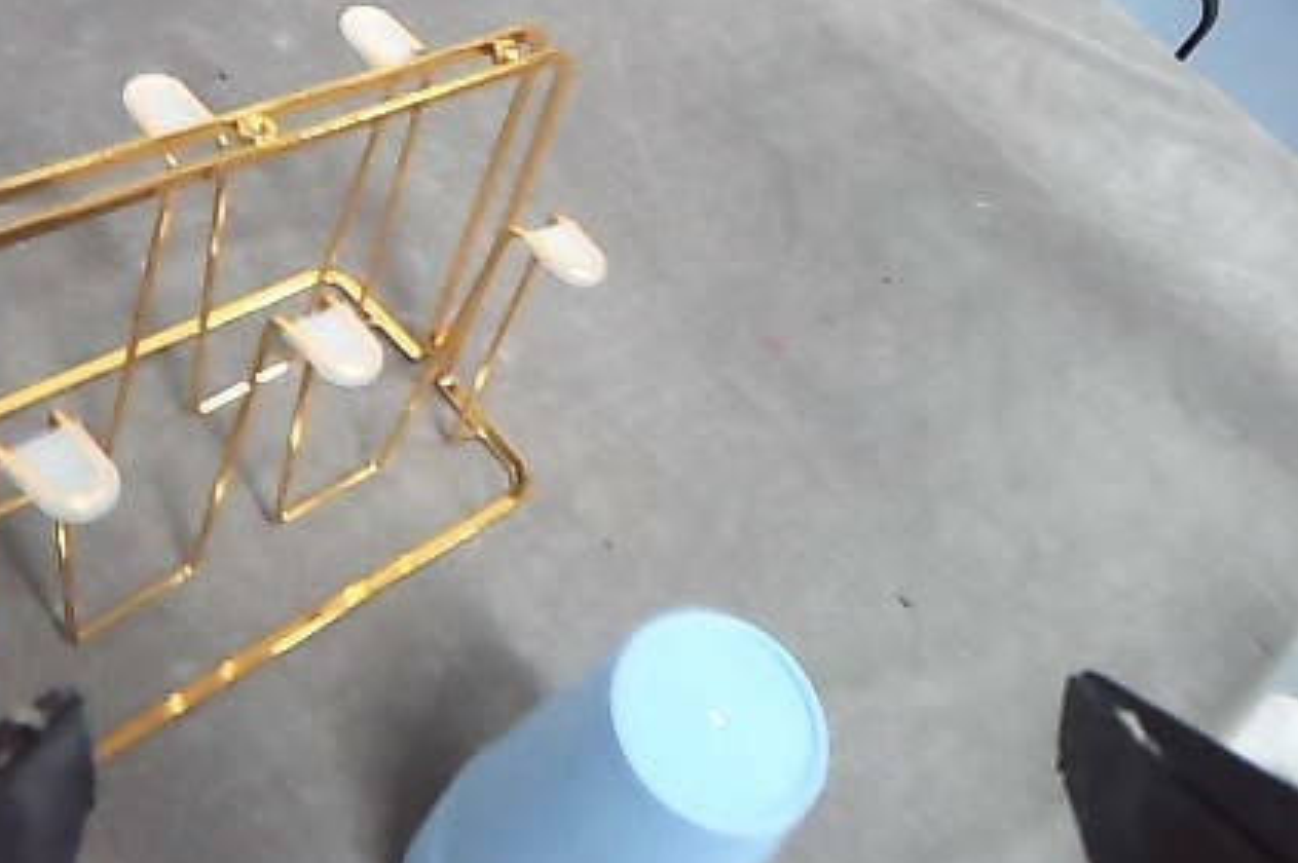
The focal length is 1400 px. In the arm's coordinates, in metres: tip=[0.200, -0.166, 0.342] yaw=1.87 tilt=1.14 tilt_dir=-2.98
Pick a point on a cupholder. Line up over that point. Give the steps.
Cupholder: pixel (161, 371)
Spot straight below the gripper: below the picture
Gap right in the picture ≈ -0.078 m
Gap up in the picture ≈ 0.303 m
Picture right, in the arm's axes = (cos(yaw), sin(yaw)) = (cos(1.87), sin(1.87)) = (-0.295, 0.956)
Picture up, in the arm's axes = (-sin(yaw), cos(yaw)) = (-0.956, -0.295)
Move = gap right × picture right + gap up × picture up = -0.078 × (-0.295, 0.956) + 0.303 × (-0.956, -0.295) = (-0.267, -0.164) m
Target = tip + move = (0.200, -0.166) + (-0.267, -0.164) = (-0.067, -0.330) m
Length of the move = √((-0.267)² + (-0.164)²) = 0.313 m
Lined up before moving (within 0.02 m)? 0.313 ≥ 0.02, so no
